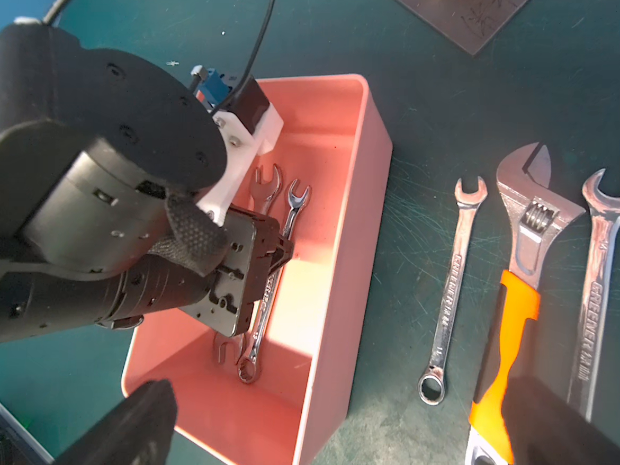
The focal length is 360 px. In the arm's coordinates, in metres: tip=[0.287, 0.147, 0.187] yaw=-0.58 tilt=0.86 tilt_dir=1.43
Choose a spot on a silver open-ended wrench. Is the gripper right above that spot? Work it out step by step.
Silver open-ended wrench: at (431, 383)
Where the gripper would land: (442, 361)
Offset right in the picture ≈ -0.009 m
Offset up in the picture ≈ -0.014 m
Picture right, in the arm's axes = (cos(yaw), sin(yaw)) = (cos(-0.58), sin(-0.58)) = (0.836, -0.548)
Picture up, in the arm's axes = (-sin(yaw), cos(yaw)) = (0.548, 0.836)
Move = offset right · picture right + offset up · picture up = -0.009 · (0.836, -0.548) + (-0.014) · (0.548, 0.836) = (-0.015, -0.007) m
Target = tip + move = (0.287, 0.147) + (-0.015, -0.007) = (0.272, 0.140) m
Distance to move = √((-0.015)² + (-0.007)²) = 0.017 m
Lined up (within 0.02 m)? 0.017 < 0.02, so yes
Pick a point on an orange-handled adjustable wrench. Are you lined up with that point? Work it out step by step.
Orange-handled adjustable wrench: at (540, 213)
Where the gripper would land: (442, 361)
Offset right in the picture ≈ 0.071 m
Offset up in the picture ≈ 0.088 m
Picture right, in the arm's axes = (cos(yaw), sin(yaw)) = (cos(-0.58), sin(-0.58)) = (0.836, -0.548)
Picture up, in the arm's axes = (-sin(yaw), cos(yaw)) = (0.548, 0.836)
Move = offset right · picture right + offset up · picture up = 0.071 · (0.836, -0.548) + 0.088 · (0.548, 0.836) = (0.108, 0.035) m
Target = tip + move = (0.287, 0.147) + (0.108, 0.035) = (0.395, 0.182) m
Distance to move = √(0.108² + 0.035²) = 0.114 m
Lined up (within 0.02 m)? 0.114 ≥ 0.02, so no
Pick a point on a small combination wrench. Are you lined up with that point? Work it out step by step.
Small combination wrench: at (297, 202)
Where the gripper would land: (442, 361)
Offset right in the picture ≈ -0.118 m
Offset up in the picture ≈ 0.122 m
Picture right, in the arm's axes = (cos(yaw), sin(yaw)) = (cos(-0.58), sin(-0.58)) = (0.836, -0.548)
Picture up, in the arm's axes = (-sin(yaw), cos(yaw)) = (0.548, 0.836)
Move = offset right · picture right + offset up · picture up = -0.118 · (0.836, -0.548) + 0.122 · (0.548, 0.836) = (-0.032, 0.167) m
Target = tip + move = (0.287, 0.147) + (-0.032, 0.167) = (0.255, 0.314) m
Distance to move = √((-0.032)² + 0.167²) = 0.170 m
Lined up (within 0.02 m)? 0.170 ≥ 0.02, so no
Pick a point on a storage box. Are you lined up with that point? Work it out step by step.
Storage box: at (262, 425)
Where the gripper would land: (442, 361)
Offset right in the picture ≈ -0.121 m
Offset up in the picture ≈ -0.042 m
Picture right, in the arm's axes = (cos(yaw), sin(yaw)) = (cos(-0.58), sin(-0.58)) = (0.836, -0.548)
Picture up, in the arm's axes = (-sin(yaw), cos(yaw)) = (0.548, 0.836)
Move = offset right · picture right + offset up · picture up = -0.121 · (0.836, -0.548) + (-0.042) · (0.548, 0.836) = (-0.124, 0.031) m
Target = tip + move = (0.287, 0.147) + (-0.124, 0.031) = (0.163, 0.178) m
Distance to move = √((-0.124)² + 0.031²) = 0.128 m
Lined up (within 0.02 m)? 0.128 ≥ 0.02, so no
